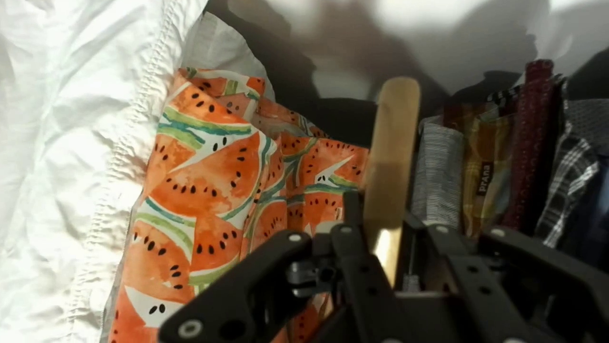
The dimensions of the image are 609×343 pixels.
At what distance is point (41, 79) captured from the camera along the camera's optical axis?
0.29 metres

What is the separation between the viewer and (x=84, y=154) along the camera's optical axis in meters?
0.27

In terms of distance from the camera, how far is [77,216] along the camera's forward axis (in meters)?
0.27

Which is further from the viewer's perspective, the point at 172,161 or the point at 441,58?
the point at 441,58

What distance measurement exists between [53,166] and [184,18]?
0.522 feet

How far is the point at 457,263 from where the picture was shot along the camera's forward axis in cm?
9.7

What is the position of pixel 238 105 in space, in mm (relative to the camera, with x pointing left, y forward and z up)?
(65, 326, 65)

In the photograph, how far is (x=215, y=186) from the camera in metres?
0.28

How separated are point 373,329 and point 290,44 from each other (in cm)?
40.0

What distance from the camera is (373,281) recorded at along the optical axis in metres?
0.09

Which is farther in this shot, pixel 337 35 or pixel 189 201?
pixel 337 35

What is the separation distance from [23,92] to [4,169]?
6.5cm

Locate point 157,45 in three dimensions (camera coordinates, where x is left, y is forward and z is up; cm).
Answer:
(12.1, 28.3, 10.4)

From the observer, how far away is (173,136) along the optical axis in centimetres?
27.9

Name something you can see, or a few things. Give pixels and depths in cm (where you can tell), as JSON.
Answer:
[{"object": "watermelon-print shirt", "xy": [204, 186], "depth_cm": 27.7}, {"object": "maroon garment", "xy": [528, 147]}, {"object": "wooden clothes hanger", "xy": [392, 143]}, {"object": "checked garment", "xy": [569, 181], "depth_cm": 25.2}, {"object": "white shirt", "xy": [71, 166], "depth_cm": 27.0}, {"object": "grey garment", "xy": [438, 166]}]

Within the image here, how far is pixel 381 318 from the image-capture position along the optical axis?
0.250 ft

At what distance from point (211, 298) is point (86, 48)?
0.874 ft
